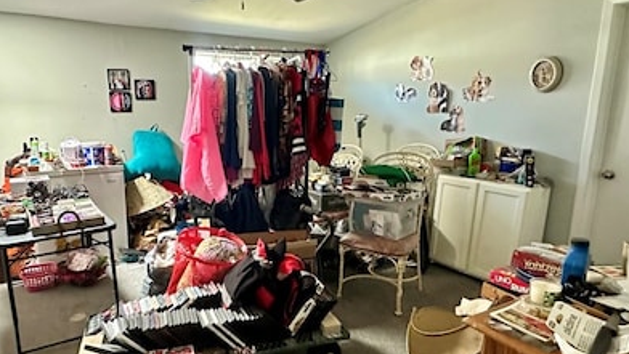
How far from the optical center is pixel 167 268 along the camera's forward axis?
230 centimetres

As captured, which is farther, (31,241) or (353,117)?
(353,117)

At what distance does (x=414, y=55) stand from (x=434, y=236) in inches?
69.8

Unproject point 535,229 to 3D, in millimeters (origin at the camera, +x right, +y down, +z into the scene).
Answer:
(1627, 403, 3102)

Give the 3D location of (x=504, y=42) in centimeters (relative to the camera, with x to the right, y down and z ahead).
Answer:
(147, -105, 330)

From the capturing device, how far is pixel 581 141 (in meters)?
2.93

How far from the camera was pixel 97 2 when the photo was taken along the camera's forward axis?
321 centimetres

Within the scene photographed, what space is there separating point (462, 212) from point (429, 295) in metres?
0.77

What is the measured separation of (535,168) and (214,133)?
7.91ft

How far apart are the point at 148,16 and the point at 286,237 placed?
2560mm

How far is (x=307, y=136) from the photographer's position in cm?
294

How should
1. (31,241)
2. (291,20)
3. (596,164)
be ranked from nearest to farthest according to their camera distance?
(31,241)
(596,164)
(291,20)

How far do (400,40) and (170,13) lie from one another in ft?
7.45

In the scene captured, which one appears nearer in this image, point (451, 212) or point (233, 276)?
point (233, 276)

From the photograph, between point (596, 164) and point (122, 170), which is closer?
point (596, 164)

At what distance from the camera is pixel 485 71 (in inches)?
135

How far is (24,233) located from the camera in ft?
6.55

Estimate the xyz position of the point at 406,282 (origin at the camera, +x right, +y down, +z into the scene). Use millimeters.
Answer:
(719, 850, 3201)

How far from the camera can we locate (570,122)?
298cm

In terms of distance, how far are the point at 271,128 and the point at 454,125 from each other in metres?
1.83

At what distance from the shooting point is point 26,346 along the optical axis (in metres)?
2.12

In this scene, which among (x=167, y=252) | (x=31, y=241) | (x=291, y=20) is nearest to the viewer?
(x=31, y=241)

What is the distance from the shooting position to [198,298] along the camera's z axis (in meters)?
1.85
